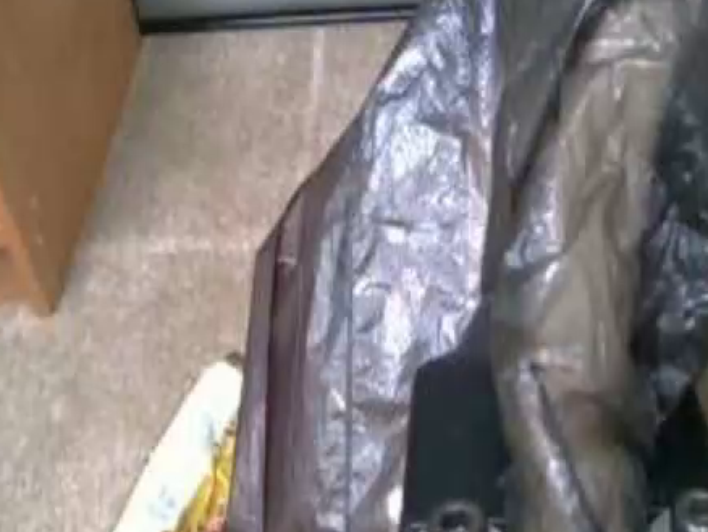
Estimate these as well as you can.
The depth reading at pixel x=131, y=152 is 815mm.
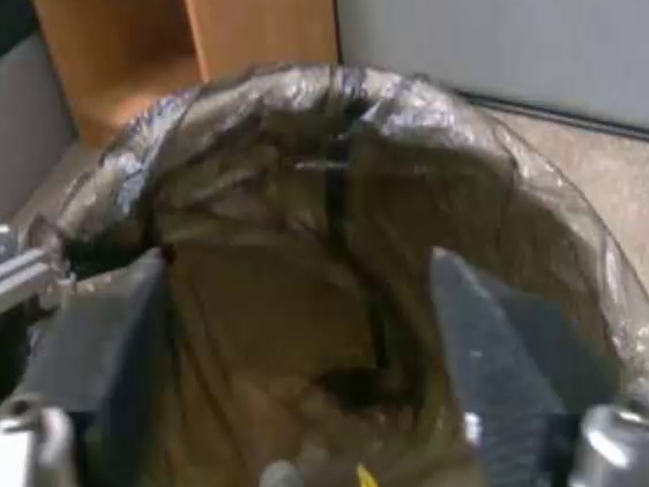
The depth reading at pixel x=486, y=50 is 927mm.
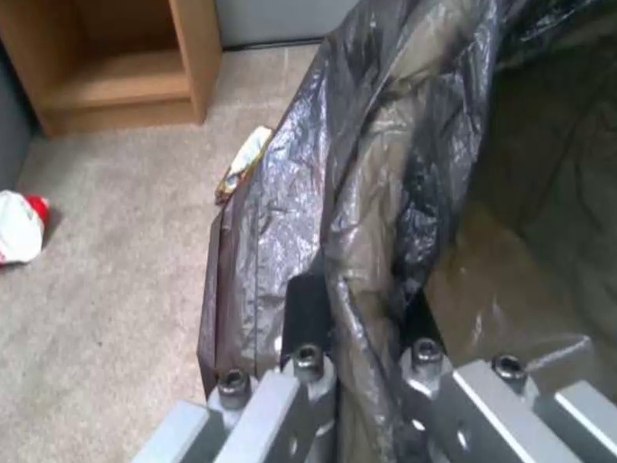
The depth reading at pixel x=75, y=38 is 1073mm.
